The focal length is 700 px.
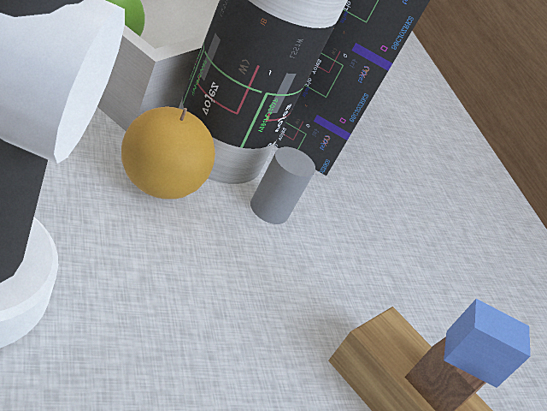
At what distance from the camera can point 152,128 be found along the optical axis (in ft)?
1.66

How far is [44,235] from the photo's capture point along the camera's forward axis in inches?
16.81

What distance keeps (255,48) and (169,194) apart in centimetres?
12.4

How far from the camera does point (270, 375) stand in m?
0.46

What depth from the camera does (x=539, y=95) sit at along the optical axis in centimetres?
97.6

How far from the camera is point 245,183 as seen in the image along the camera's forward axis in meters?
0.60

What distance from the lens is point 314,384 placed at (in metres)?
0.47

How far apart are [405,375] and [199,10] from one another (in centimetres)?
49.9

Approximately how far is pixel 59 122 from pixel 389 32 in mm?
351

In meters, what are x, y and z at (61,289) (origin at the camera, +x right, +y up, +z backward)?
(-0.136, -0.054, -0.446)

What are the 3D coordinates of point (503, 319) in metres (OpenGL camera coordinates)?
(0.138, -0.068, -0.428)

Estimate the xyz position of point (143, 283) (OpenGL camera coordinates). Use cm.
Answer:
(-8.9, -5.3, -47.7)

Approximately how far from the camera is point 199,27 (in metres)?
0.77

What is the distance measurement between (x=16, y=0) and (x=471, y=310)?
30.6 centimetres

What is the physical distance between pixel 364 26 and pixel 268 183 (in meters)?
0.15

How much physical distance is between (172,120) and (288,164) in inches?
3.89

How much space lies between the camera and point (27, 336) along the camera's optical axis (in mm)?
412

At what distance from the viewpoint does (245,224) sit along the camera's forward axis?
1.849 ft
